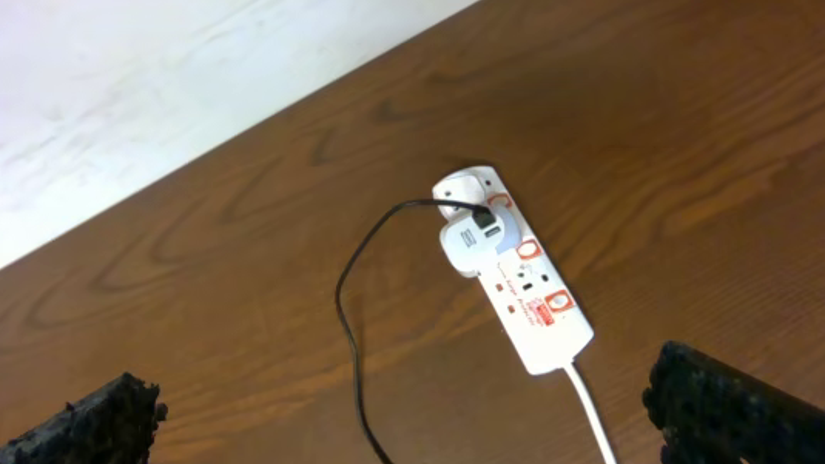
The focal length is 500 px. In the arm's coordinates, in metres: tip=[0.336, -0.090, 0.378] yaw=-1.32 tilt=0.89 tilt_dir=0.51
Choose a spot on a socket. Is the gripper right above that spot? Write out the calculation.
Socket: at (532, 307)
Where the gripper would land: (517, 434)
Gap right in the image: about 0.025 m
Gap up in the image: about 0.103 m
Image right, in the arm's axes = (cos(yaw), sin(yaw)) = (cos(-1.32), sin(-1.32)) = (0.248, -0.969)
Image up, in the arm's axes = (-sin(yaw), cos(yaw)) = (0.969, 0.248)
Move = gap right * image right + gap up * image up = 0.025 * (0.248, -0.969) + 0.103 * (0.969, 0.248) = (0.106, 0.001) m
New position = tip + move = (0.336, -0.090) + (0.106, 0.001) = (0.442, -0.089) m
Distance to move = sqrt(0.106^2 + 0.001^2) = 0.106 m
Lined up (within 0.02 m)? 0.106 >= 0.02, so no
